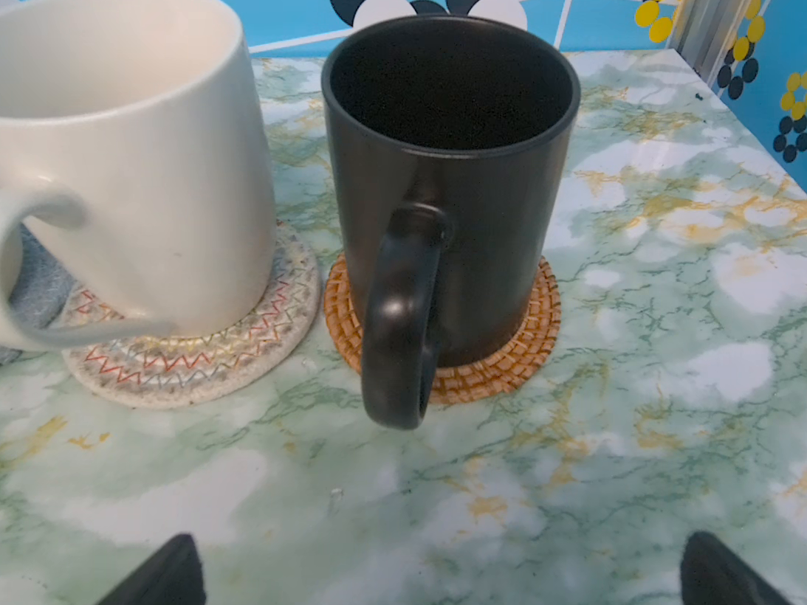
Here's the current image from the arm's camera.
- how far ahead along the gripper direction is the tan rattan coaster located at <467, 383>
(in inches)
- Roughly 3.9 inches.
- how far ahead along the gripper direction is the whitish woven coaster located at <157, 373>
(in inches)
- Roughly 3.7 inches.
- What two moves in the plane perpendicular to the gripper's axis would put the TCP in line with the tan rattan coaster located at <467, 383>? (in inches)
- Right by 0.6 inches; down by 1.4 inches.
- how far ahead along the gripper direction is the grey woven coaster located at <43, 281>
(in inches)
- Roughly 5.2 inches.
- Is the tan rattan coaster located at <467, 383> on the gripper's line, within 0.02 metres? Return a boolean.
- False
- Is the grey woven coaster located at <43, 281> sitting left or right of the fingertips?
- Left.
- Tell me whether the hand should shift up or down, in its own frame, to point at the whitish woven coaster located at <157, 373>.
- Down.
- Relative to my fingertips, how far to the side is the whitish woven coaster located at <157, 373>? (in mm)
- Left by 107 millimetres.
